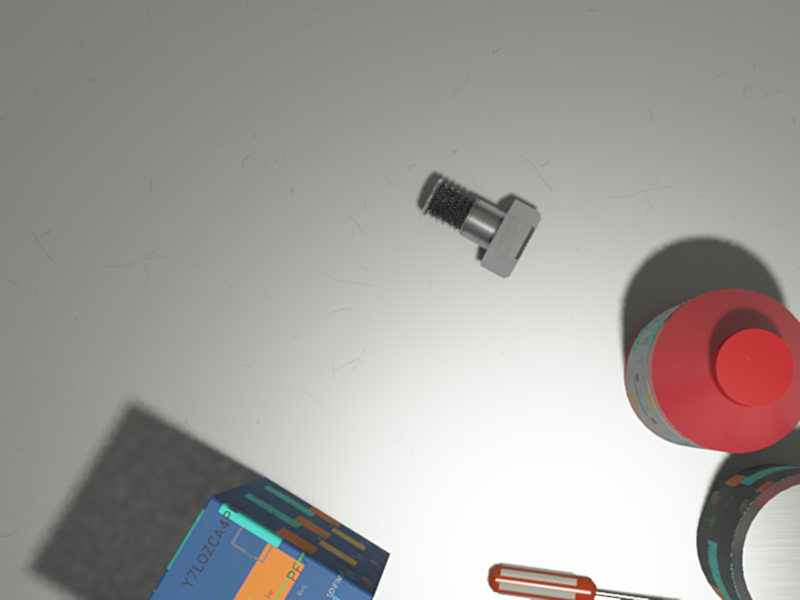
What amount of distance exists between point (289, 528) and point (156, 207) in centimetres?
22.1

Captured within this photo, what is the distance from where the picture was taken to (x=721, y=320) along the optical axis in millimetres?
697

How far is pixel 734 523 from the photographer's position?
2.384ft

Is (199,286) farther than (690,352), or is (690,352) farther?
(199,286)

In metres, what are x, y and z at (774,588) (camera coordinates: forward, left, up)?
(0.711, -0.154, -0.119)

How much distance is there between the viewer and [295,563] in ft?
2.073

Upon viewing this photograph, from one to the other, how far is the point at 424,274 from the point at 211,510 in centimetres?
23.4

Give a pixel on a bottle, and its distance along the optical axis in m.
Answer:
[717, 372], 0.666 m

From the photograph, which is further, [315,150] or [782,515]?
[315,150]

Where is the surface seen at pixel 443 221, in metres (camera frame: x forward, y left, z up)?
(0.816, -0.021, 0.037)

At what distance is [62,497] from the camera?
0.831 metres

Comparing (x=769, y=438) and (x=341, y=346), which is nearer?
(x=769, y=438)

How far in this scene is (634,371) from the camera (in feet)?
2.558

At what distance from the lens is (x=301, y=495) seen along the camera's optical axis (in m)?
0.828

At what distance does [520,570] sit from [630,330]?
0.126m

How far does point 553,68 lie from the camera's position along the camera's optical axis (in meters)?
0.839

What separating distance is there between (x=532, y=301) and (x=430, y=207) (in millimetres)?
68

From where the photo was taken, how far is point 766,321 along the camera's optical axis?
698mm
